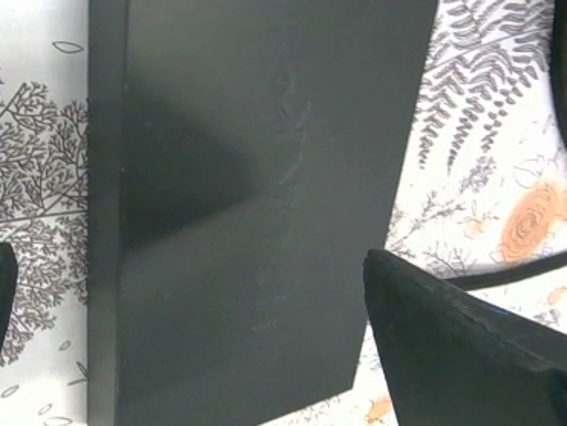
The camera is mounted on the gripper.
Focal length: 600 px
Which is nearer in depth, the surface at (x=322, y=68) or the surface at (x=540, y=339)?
The surface at (x=540, y=339), it seems.

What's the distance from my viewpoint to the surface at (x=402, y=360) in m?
0.129 metres.

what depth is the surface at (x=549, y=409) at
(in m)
The surface at (x=549, y=409) sits about 0.080 metres away.

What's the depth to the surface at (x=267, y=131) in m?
Its depth is about 0.162 metres.

